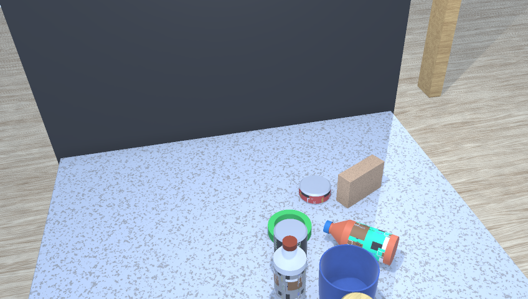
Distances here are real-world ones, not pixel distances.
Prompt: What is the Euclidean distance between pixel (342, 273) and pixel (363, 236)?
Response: Around 0.09 m

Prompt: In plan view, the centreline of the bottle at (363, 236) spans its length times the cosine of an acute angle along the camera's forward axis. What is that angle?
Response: Around 59°

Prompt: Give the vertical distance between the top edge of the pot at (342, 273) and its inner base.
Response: Around 0.09 m

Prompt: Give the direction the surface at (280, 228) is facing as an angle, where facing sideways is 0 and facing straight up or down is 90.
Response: Around 90°

